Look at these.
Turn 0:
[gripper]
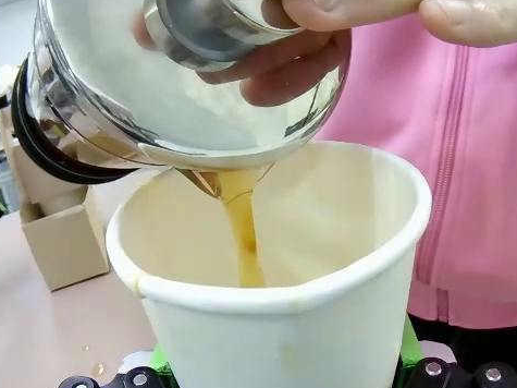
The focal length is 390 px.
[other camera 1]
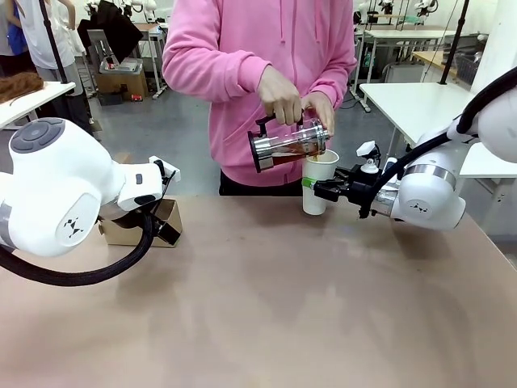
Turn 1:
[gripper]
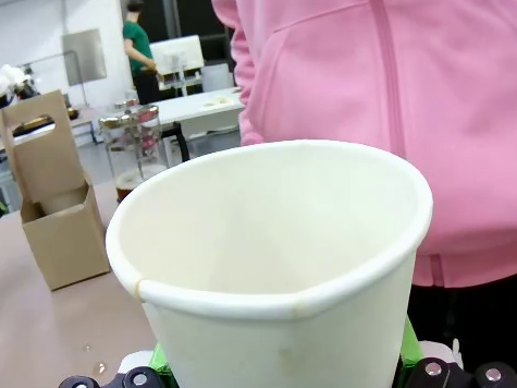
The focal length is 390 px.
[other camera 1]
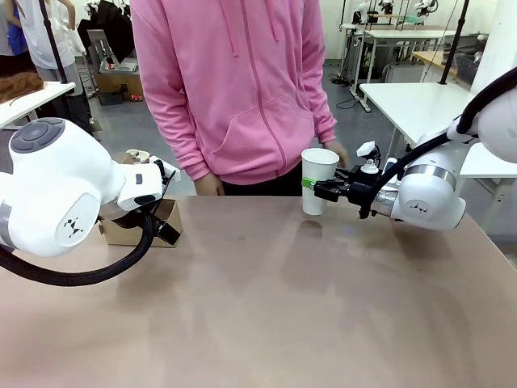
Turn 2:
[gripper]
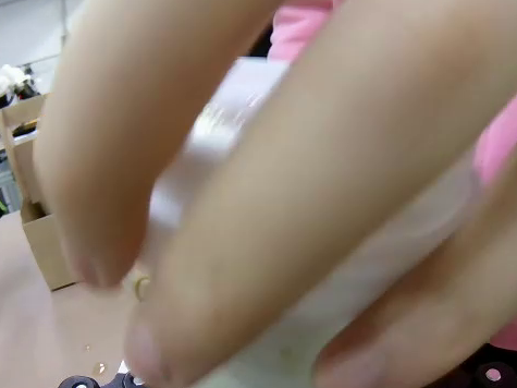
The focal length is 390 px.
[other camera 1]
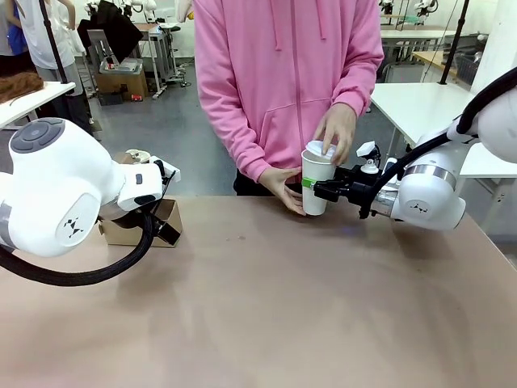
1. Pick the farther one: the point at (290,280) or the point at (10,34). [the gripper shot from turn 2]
The point at (10,34), by depth.
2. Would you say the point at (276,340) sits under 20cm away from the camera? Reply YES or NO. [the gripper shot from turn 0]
YES
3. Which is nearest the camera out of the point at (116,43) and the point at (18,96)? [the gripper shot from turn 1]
Pretty sure it's the point at (18,96).
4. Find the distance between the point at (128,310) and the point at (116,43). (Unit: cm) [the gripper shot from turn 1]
roughly 624.2cm
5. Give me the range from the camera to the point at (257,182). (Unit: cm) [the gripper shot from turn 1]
About 13.2cm.
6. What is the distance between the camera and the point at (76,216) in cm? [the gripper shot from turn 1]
It's about 42.0cm away.
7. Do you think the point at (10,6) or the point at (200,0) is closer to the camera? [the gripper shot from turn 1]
The point at (10,6), it seems.
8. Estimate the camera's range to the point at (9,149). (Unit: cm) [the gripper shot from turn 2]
It's about 42.5cm away.
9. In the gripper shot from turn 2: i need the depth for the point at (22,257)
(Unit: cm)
About 52.2cm.
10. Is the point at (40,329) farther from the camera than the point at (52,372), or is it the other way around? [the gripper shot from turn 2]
The point at (40,329) sits farther back.
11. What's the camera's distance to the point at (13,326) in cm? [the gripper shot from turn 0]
36.8cm or so.
